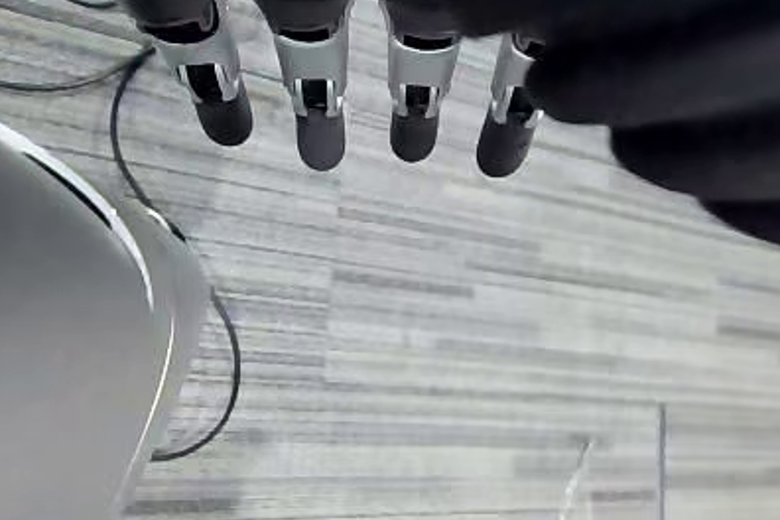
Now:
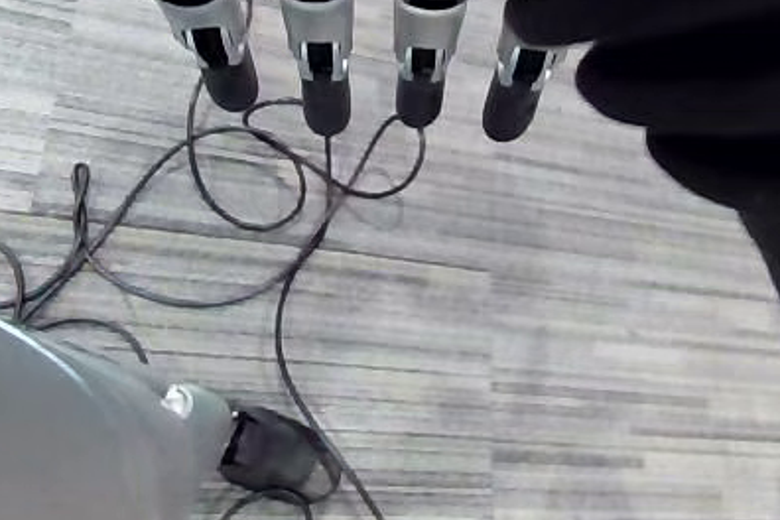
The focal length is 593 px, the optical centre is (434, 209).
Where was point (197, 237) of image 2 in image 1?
[22, 16]
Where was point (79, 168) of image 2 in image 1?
out of view
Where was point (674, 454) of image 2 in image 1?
[504, 291]
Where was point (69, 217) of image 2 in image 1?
out of view
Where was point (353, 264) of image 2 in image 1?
hidden
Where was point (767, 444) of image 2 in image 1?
[588, 291]
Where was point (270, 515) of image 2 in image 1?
hidden
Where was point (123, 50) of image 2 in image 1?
out of view
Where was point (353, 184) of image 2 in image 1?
out of view
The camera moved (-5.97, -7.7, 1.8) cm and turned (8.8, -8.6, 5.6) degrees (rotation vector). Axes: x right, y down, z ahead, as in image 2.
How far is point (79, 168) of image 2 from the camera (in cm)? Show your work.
Match in image 1: out of view, so can't triangulate
Depth by eye ≈ 55.7 cm
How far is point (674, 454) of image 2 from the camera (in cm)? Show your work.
Match in image 1: (504, 291)
Lens distortion: small
Without the rotation = (504, 291) rotated by (-8.8, 8.6, -5.6) degrees = (614, 378)
Shift in y = 378 - 454 = -76 px
Pixels from centre = 378 - 209 = 169 px
Depth = (focal length · move down - pixels from centre · move ahead) / shift = (593 · (-7.7) - 169 · 1.8) / (-76) = (-4566.1 - 304.2) / (-76) = -4870.3 / (-76) = 64.1 cm
